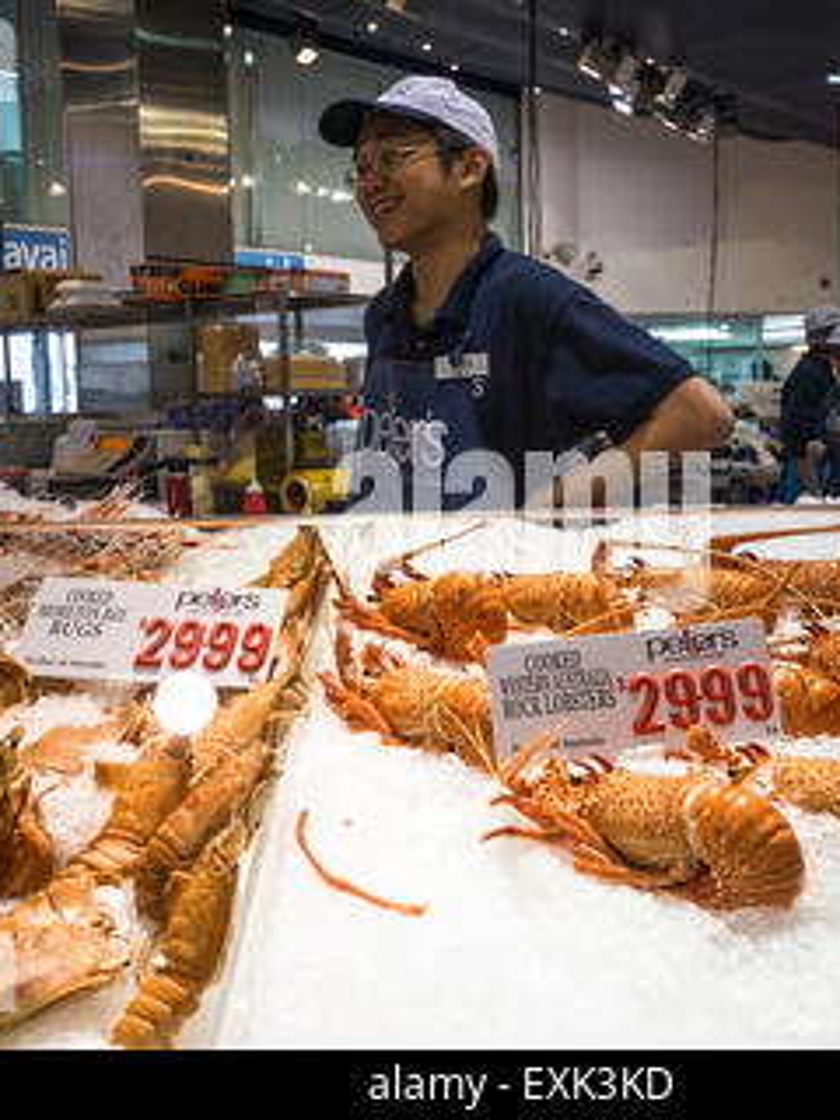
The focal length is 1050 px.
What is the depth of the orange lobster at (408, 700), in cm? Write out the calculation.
Edge pixels: (320, 676), (493, 735)
True size ≈ 22.6 cm
Size in the image = √((493 − 320)² + (735 − 676)²) = 183 px
Depth = focal length × true size / size in the image = 1050 × 22.6 / 183 = 129.7 cm
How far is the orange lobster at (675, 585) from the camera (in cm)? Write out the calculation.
Edge pixels: (591, 568), (783, 600)
True size ≈ 26.5 cm
Size in the image = √((783 − 591)² + (600 − 568)²) = 195 px
Depth = focal length × true size / size in the image = 1050 × 26.5 / 195 = 142.7 cm
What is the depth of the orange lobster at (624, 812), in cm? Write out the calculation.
Edge pixels: (498, 788), (806, 871)
True size ≈ 31.6 cm
Size in the image = √((806 − 498)² + (871 − 788)²) = 319 px
Depth = focal length × true size / size in the image = 1050 × 31.6 / 319 = 104.0 cm
